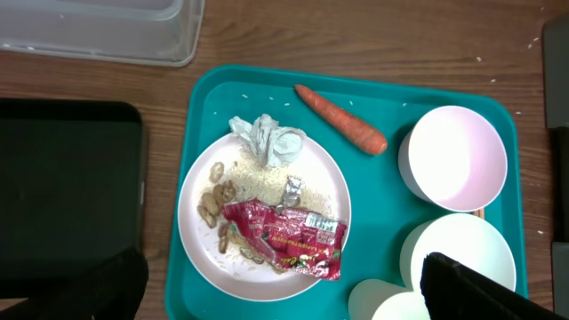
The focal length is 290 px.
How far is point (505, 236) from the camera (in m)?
0.358
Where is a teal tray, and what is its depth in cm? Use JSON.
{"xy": [389, 212], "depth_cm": 34.8}
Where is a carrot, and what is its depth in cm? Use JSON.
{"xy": [364, 136], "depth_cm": 33.0}
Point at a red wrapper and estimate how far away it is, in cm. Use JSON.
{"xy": [295, 236], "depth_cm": 29.9}
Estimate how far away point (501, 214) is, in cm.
36.4
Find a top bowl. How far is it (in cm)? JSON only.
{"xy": [453, 160], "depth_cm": 36.3}
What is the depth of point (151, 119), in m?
0.333
